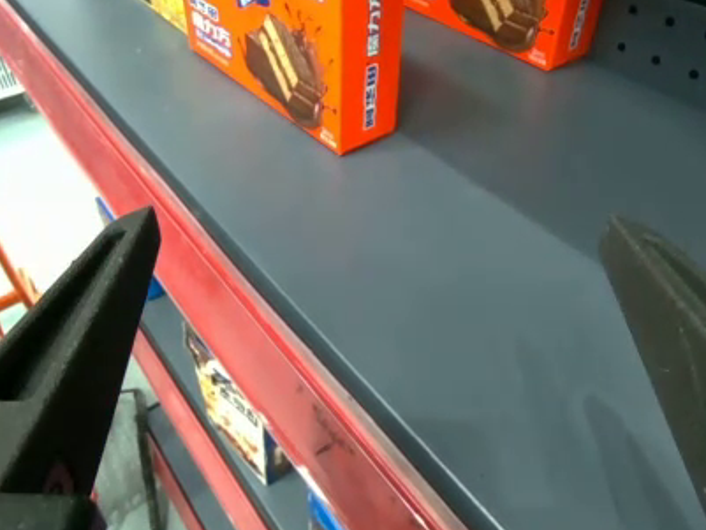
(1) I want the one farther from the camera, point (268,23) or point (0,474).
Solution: I'd go with point (268,23).
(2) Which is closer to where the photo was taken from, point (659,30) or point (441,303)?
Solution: Point (441,303) is the nearer one.
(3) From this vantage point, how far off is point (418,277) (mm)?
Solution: About 271 mm from the camera.
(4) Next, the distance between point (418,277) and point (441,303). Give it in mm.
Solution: roughly 18 mm
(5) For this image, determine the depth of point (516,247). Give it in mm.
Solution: About 285 mm from the camera.
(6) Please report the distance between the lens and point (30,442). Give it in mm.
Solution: That's 71 mm.
